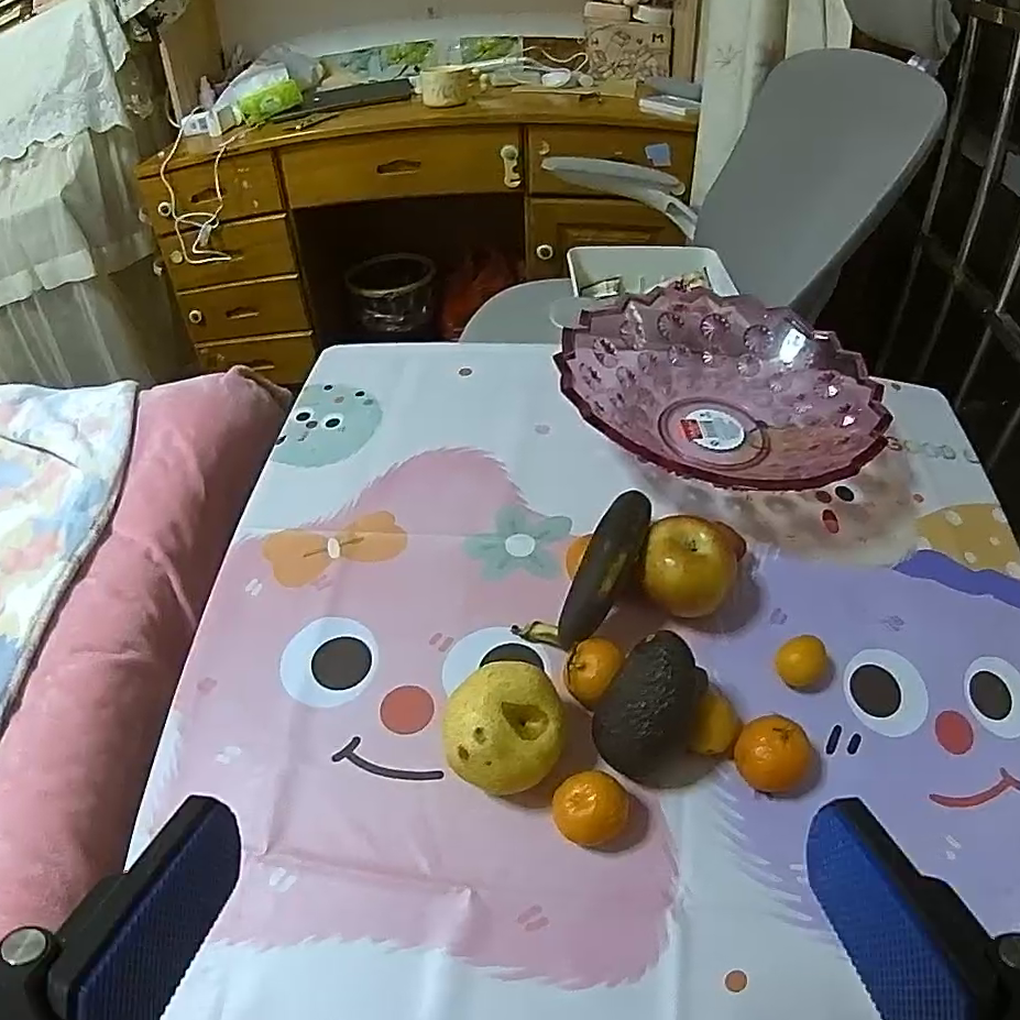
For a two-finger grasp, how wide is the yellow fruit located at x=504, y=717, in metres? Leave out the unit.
0.064

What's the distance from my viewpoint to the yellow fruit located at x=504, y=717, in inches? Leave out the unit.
13.8

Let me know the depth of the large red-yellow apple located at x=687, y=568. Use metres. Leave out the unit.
0.402

